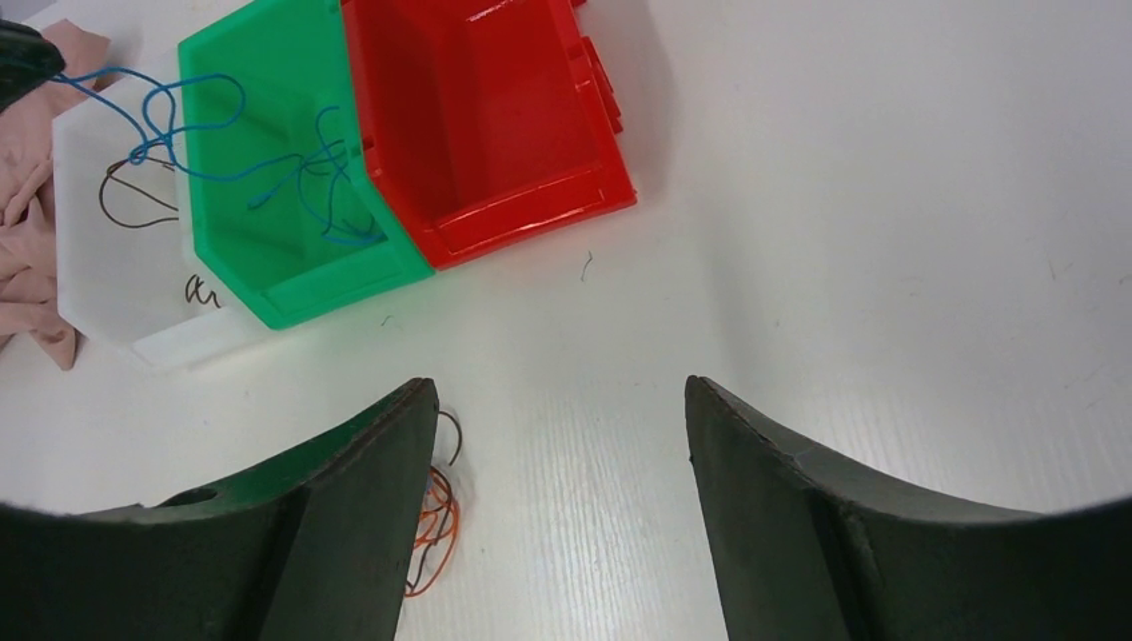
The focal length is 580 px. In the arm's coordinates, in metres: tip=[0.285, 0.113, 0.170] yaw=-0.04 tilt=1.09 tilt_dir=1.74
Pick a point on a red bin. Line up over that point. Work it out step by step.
Red bin: at (489, 114)
Going straight down, the gripper lands at: (672, 402)
Error right in the picture ≈ -0.108 m
Error up in the picture ≈ 0.179 m
Picture right, in the arm's axes = (cos(yaw), sin(yaw)) = (cos(-0.04), sin(-0.04)) = (0.999, -0.040)
Picture up, in the arm's axes = (-sin(yaw), cos(yaw)) = (0.040, 0.999)
Move = error right × picture right + error up × picture up = -0.108 × (0.999, -0.040) + 0.179 × (0.040, 0.999) = (-0.101, 0.183) m
Target = tip + move = (0.285, 0.113) + (-0.101, 0.183) = (0.184, 0.296) m
Length of the move = √((-0.101)² + 0.183²) = 0.209 m
Already lined up (within 0.02 m)? 0.209 ≥ 0.02, so no
